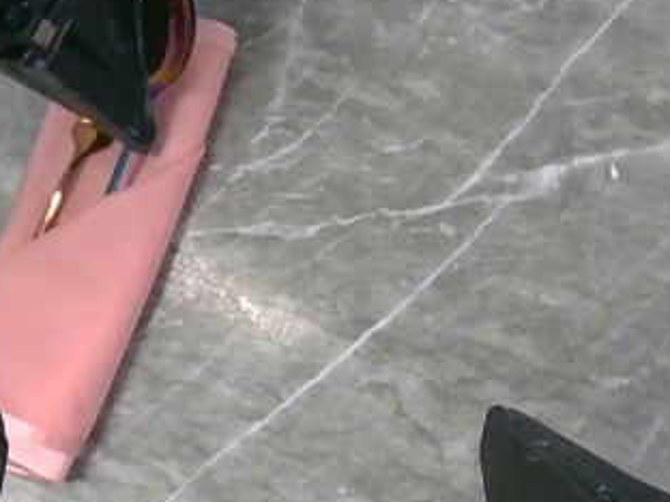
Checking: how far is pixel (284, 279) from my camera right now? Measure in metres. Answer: The camera is 0.422 m from pixel (284, 279).
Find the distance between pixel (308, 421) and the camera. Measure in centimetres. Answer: About 40.3 cm.
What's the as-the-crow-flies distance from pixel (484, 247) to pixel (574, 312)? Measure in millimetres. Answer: Looks like 52 mm.
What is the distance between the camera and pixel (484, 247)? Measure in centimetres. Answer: Depth: 41.9 cm.
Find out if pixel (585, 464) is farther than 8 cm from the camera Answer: Yes.
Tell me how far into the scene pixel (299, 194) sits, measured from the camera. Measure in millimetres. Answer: Pixel (299, 194) sits about 433 mm away.
